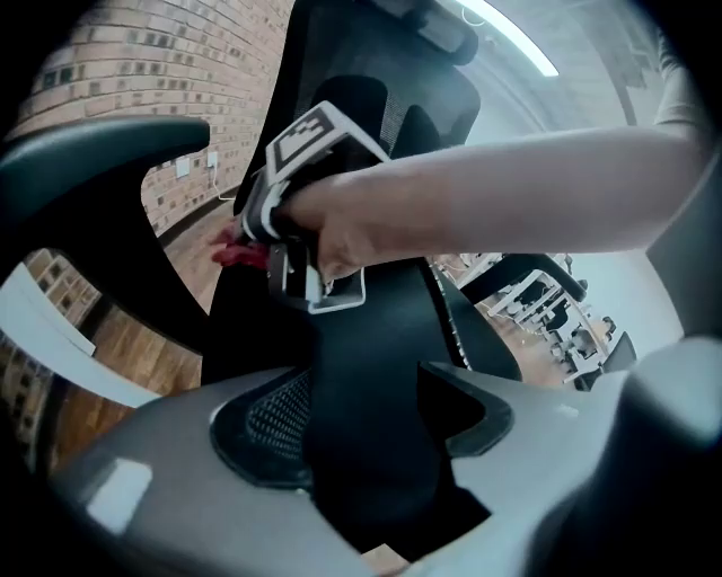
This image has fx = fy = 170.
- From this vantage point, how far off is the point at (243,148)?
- That's 96.0 cm.
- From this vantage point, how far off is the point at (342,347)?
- That's 19.4 cm.
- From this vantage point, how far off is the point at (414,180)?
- That's 9.1 cm.
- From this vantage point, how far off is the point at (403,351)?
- That's 22.4 cm.
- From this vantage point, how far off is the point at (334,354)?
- That's 18.4 cm.
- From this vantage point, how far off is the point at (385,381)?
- That's 18.3 cm.
